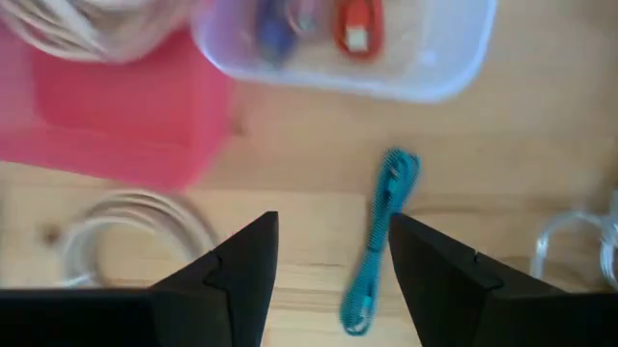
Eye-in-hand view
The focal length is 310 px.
Question: Should you shift left or right to be lined up with the red plug located at (359, 28)?
Answer: right

Question: From what the wrist cam shows, up or down to be dead-on the red plug located at (359, 28)?
Answer: up

Question: how far do I still have to push forward to be even with the red plug located at (359, 28)
Roughly is fine.
Answer: 0.12 m

